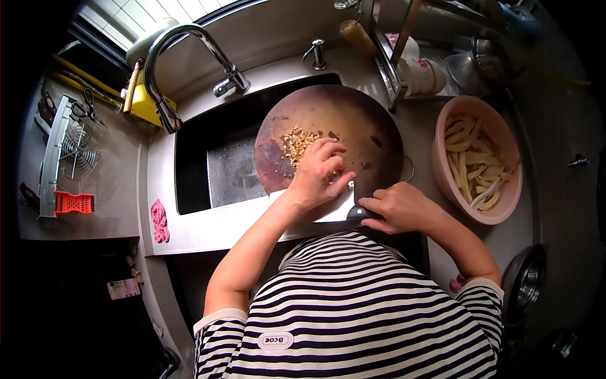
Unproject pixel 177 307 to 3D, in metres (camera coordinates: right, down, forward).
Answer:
(-0.578, 0.461, 0.569)

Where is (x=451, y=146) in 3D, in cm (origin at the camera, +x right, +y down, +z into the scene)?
(34.3, -12.9, 38.6)

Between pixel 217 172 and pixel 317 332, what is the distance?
77.0 centimetres

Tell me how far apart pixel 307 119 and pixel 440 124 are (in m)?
0.324

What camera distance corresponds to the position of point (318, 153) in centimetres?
31.3

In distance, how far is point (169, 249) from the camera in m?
0.527

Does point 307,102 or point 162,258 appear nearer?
point 307,102

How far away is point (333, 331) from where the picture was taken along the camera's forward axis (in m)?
0.170

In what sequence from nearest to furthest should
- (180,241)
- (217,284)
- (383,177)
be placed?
1. (217,284)
2. (383,177)
3. (180,241)

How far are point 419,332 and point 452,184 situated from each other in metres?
0.307

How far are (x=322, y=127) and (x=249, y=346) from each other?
0.460m

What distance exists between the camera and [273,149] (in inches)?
18.56

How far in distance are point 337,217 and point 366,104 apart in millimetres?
313

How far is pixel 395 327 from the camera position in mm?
166

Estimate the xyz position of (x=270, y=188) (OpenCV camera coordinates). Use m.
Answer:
(-0.105, -0.023, 0.466)

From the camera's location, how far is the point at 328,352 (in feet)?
0.474

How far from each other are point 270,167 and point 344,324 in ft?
1.274

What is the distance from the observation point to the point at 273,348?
153 mm

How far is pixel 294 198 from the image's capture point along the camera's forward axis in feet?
1.046

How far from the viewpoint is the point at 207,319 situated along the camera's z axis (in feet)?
0.662

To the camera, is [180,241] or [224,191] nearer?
[180,241]

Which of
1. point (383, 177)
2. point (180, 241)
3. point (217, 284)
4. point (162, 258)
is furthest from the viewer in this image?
point (162, 258)

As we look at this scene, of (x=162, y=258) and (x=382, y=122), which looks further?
(x=162, y=258)
